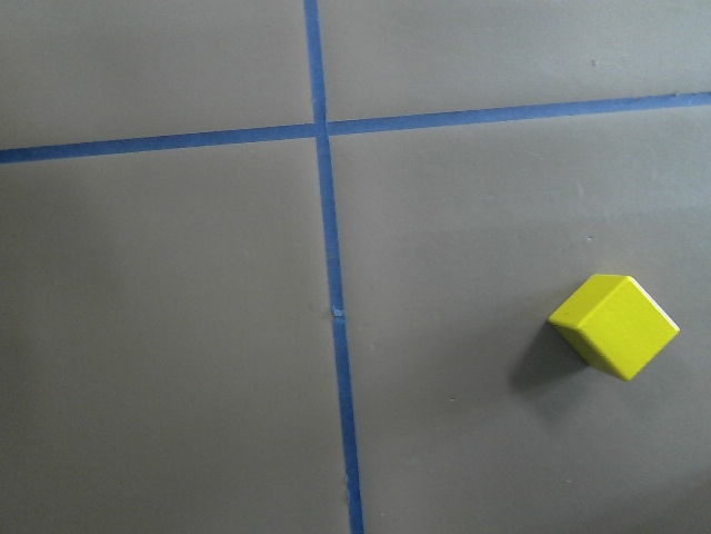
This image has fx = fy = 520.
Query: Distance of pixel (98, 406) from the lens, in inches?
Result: 14.4 in or so.
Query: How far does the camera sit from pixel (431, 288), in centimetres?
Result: About 37.6 cm.
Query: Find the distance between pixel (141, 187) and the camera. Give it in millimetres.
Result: About 369 mm from the camera.
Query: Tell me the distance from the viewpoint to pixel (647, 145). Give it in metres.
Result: It's roughly 0.384 m from the lens.
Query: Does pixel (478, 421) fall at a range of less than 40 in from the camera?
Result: yes
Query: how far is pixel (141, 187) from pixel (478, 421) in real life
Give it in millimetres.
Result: roughly 295 mm
